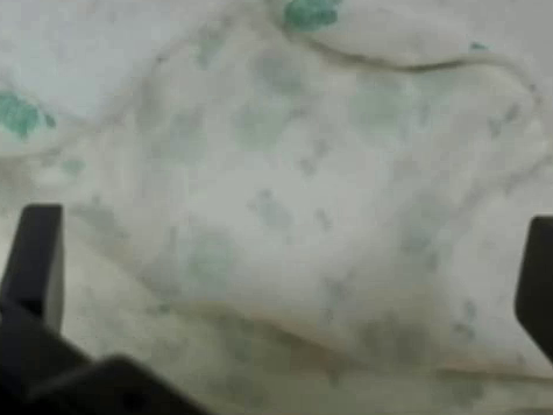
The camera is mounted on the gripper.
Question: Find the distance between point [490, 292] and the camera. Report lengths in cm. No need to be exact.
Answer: 22

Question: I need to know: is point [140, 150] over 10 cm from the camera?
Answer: yes

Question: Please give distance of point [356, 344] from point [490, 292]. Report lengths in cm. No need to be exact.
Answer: 3

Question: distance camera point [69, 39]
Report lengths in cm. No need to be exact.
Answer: 20

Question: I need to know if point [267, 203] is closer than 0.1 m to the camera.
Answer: no

